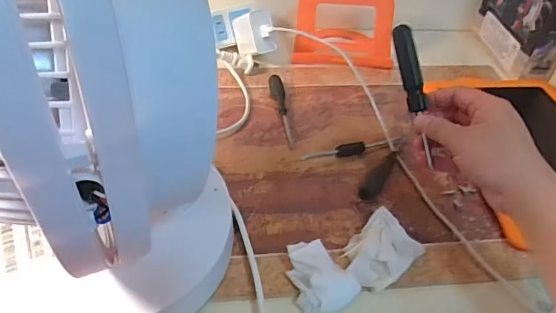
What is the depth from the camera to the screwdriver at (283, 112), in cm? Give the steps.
Opposite edges: (273, 74), (290, 148)
Real span across the view ~ 9.0 cm
Apparent span = sqrt((290 - 273)**2 + (148 - 74)**2) = 76 px
Focal length ~ 450 px
Depth = focal length * real span / apparent span = 450 * 9.0 / 76 = 53.3 cm
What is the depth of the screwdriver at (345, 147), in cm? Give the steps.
Opposite edges: (301, 158), (400, 139)
Real span across the view ~ 11.2 cm
Apparent span = sqrt((400 - 301)**2 + (158 - 139)**2) = 101 px
Depth = focal length * real span / apparent span = 450 * 11.2 / 101 = 49.9 cm
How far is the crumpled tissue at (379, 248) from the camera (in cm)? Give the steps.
Opposite edges: (355, 276), (403, 228)
Real span across the view ~ 6.1 cm
Apparent span = sqrt((403 - 355)**2 + (276 - 228)**2) = 68 px
Depth = focal length * real span / apparent span = 450 * 6.1 / 68 = 40.4 cm
